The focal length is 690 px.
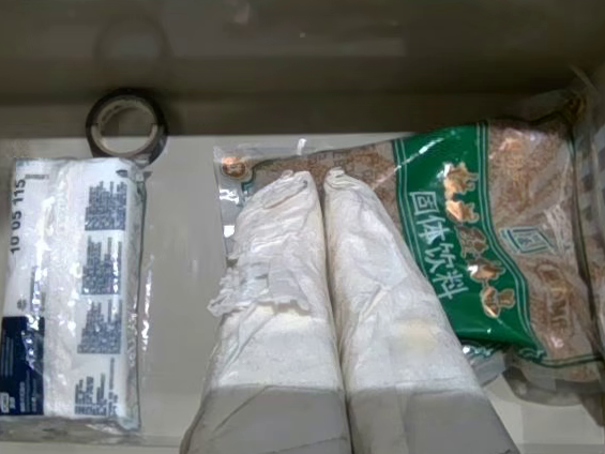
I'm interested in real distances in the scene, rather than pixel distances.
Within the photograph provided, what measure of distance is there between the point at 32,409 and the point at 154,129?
218mm

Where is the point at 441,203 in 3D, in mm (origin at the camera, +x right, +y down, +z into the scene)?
(93, -15, 470)

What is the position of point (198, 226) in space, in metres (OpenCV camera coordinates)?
(-0.078, 0.000, 0.514)

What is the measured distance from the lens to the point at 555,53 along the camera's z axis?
1.520 feet

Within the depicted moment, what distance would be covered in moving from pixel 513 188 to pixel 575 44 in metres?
0.100

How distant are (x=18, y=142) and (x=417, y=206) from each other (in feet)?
1.027

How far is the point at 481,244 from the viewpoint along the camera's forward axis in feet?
1.516

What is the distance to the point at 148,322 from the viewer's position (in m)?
0.494

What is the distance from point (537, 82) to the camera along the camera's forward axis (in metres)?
0.512

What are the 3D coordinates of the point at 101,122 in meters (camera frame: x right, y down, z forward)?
(-0.154, -0.080, 0.520)

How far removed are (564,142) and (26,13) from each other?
36.3 cm

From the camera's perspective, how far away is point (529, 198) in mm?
484

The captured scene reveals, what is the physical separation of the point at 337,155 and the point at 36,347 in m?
0.243

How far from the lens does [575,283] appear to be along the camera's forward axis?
0.451 m

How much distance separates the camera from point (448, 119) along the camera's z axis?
0.528 meters

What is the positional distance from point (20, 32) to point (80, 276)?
6.41 inches

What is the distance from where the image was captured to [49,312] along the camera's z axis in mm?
455

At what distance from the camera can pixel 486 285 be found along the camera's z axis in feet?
1.437
